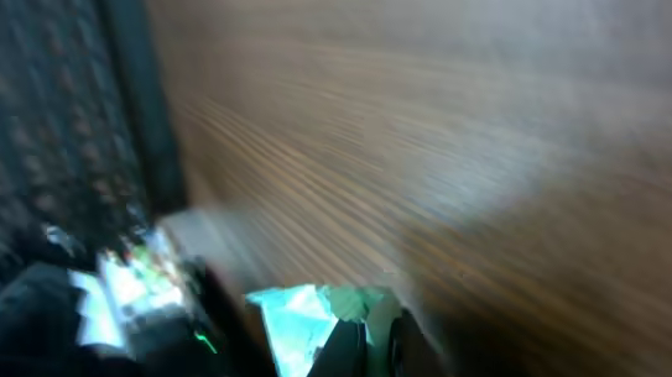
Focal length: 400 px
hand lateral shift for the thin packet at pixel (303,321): Left: 0.8 inches.
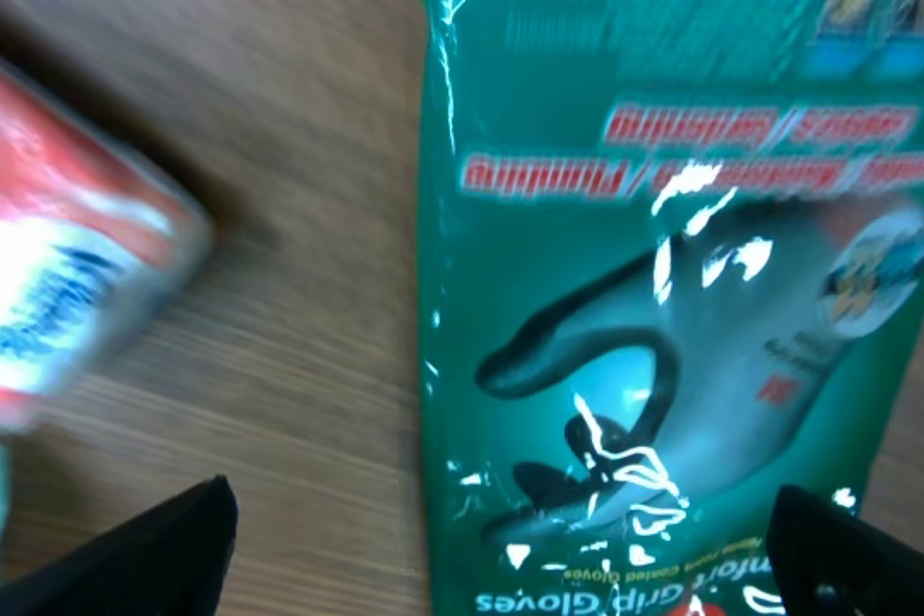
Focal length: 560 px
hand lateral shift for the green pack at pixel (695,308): Right: 1.7 inches.
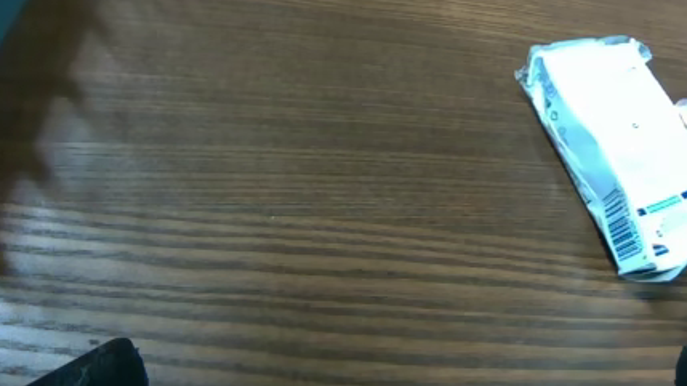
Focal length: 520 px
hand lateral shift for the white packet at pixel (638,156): Right: 4.0 inches.
